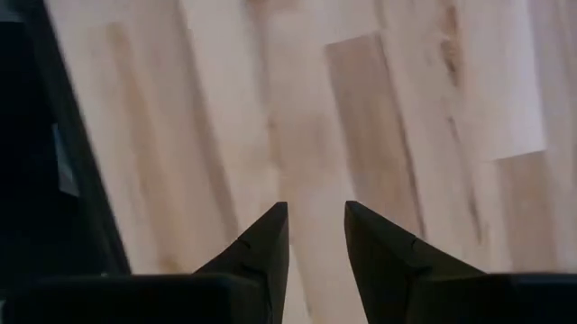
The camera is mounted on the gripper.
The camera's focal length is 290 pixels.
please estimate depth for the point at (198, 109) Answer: 20.8cm
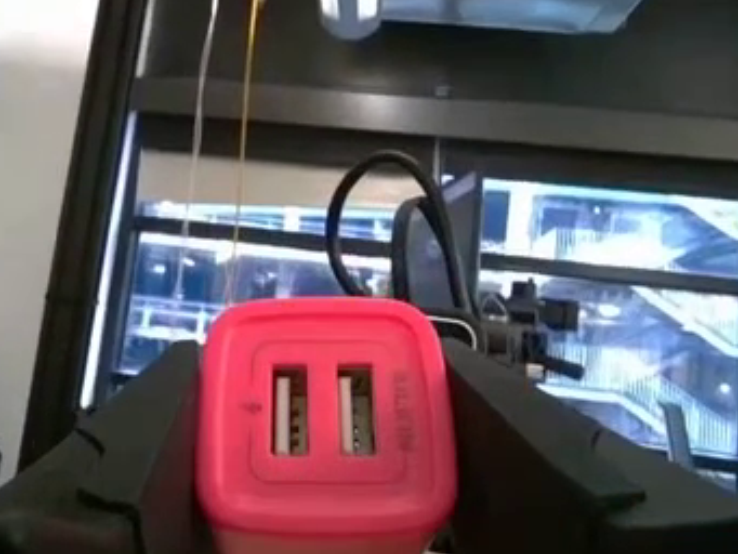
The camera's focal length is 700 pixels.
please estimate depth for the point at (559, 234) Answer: 323.8cm
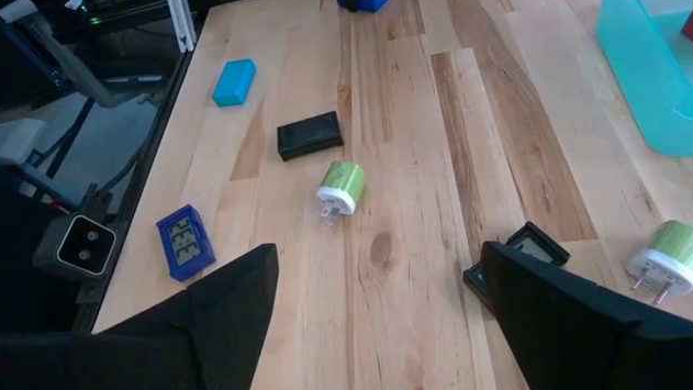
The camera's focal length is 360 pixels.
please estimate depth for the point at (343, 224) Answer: 30.0cm
